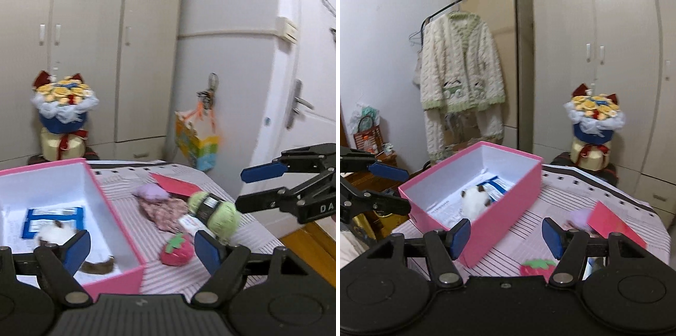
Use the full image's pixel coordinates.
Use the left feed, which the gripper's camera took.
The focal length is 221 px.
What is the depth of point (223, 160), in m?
0.961
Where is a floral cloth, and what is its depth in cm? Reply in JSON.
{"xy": [164, 210], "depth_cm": 45.4}
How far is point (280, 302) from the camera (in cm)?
5.0
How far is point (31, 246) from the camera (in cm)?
37.0
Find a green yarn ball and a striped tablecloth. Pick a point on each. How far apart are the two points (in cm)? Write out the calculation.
Green yarn ball: pixel (222, 217), depth: about 42.1 cm
Striped tablecloth: pixel (167, 283), depth: about 34.4 cm
Difference in the image plane: about 15.7 cm
Depth difference = 42.1 - 34.4 = 7.7 cm
Straight-line distance = sqrt(difference in the image plane^2 + depth difference^2) = sqrt(15.7^2 + 7.7^2) = 17.5 cm
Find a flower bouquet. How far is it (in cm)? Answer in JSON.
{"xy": [64, 98], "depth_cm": 73.2}
